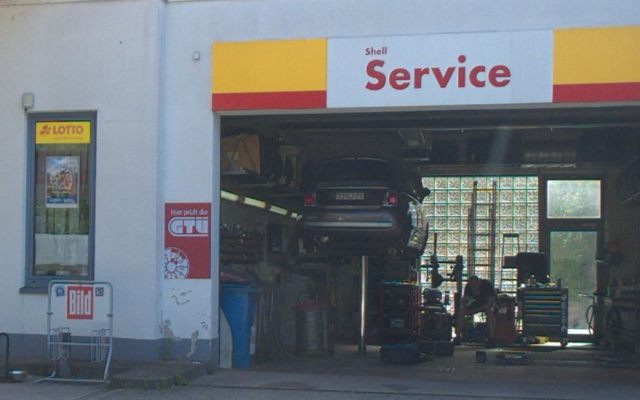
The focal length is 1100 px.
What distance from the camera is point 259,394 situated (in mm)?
11359

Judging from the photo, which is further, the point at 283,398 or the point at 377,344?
the point at 377,344

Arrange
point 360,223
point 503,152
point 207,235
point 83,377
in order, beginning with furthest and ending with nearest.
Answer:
point 503,152 → point 360,223 → point 207,235 → point 83,377

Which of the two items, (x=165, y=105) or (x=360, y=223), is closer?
(x=165, y=105)

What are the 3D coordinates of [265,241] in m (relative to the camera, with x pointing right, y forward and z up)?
(-0.91, 18.39, -0.66)

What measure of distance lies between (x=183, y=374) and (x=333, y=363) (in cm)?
320

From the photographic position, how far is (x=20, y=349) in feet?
44.5

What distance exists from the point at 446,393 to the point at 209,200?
3.84m

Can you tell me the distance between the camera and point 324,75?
13.4 metres

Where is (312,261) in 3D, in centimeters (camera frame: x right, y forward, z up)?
(-14, 2006, -106)

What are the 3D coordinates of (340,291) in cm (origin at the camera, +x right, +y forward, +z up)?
(37, 2049, -162)

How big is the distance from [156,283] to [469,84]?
4.35 m

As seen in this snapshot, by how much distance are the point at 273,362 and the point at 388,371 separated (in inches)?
71.6

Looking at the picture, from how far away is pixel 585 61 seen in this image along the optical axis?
12975 millimetres

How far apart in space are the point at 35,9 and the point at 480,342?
10015mm

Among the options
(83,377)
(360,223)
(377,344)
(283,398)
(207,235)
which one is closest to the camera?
(283,398)

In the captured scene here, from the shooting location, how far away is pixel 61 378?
12422mm

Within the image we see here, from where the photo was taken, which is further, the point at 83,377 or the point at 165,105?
the point at 165,105

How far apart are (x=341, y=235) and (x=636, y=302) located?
6.08m

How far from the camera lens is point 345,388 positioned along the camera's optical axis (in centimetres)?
1210

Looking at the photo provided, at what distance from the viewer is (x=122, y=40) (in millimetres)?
13570

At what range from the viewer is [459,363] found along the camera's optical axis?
51.1 ft

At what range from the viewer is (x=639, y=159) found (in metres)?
18.4
